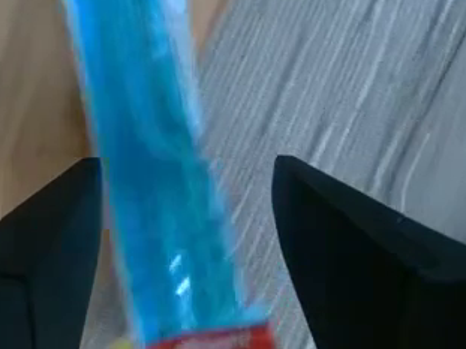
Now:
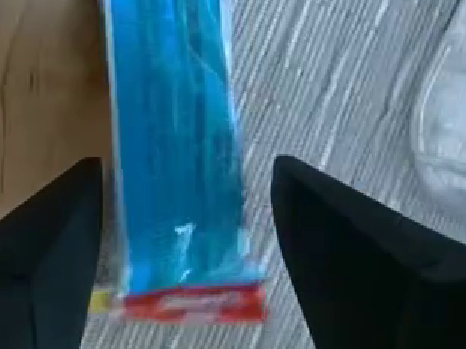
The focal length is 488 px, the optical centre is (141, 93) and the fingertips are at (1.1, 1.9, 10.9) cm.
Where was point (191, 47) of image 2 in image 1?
[162, 125]
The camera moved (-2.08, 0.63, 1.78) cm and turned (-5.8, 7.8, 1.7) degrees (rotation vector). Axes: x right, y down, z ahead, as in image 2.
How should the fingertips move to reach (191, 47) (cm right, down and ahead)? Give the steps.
Same point in image 1: (162, 125)
Lens distortion: small
Corrected for the turn = (162, 125) rotated by (5.8, -7.8, -1.7) degrees = (96, 76)
Disparity in x = 96 - 191 = -95 px
Pixels from centre = 96 - 141 = -45 px
Depth = (focal length * move right - pixels from centre * move ahead) / disparity = (488 * (-2.08) - (-45) * 1.78) / (-95) = (-1015.04 - (-80.1)) / (-95) = -934.94 / (-95) = 9.8 cm
Right of the camera = (x - centre x) * depth / focal length = (191 - 141) * 9.8 / 488 = 1.0 cm
Down from the camera = (y - centre y) * depth / focal length = (47 - 93) * 9.8 / 488 = -0.9 cm
Offset = (right, down, depth) - fingertips = (1.0, -0.9, 9.8) - (1.1, 1.9, 10.9) = (-0.1, -2.8, -1.1) cm
Between the fingers? no
